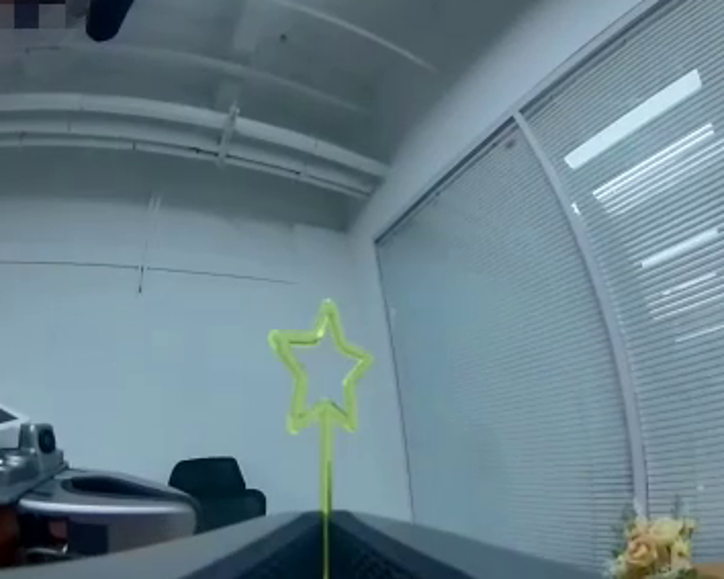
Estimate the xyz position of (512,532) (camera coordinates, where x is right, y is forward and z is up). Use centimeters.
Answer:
(63.7, 93.8, -91.8)

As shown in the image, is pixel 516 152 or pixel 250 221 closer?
pixel 516 152

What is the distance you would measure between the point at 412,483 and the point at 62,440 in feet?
5.774

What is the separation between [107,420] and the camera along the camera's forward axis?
1036 mm

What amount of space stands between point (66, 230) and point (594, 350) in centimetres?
251.1

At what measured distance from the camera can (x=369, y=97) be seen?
2307 millimetres

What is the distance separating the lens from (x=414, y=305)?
1.666 m

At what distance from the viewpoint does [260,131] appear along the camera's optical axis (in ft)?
5.091

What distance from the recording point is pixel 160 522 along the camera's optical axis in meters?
0.113

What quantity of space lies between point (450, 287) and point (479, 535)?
1133mm

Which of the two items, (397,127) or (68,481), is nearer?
(68,481)

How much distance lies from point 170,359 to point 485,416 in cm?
149.8

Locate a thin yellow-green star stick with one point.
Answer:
[326,451]

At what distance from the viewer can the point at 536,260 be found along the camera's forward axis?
3.766 ft

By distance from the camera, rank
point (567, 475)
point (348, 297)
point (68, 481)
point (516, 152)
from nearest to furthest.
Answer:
point (68, 481) → point (567, 475) → point (516, 152) → point (348, 297)

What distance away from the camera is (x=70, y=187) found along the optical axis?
1.430 metres

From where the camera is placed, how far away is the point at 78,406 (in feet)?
3.258

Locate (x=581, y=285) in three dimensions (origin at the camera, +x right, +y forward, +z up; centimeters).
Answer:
(75.7, 98.6, 4.2)
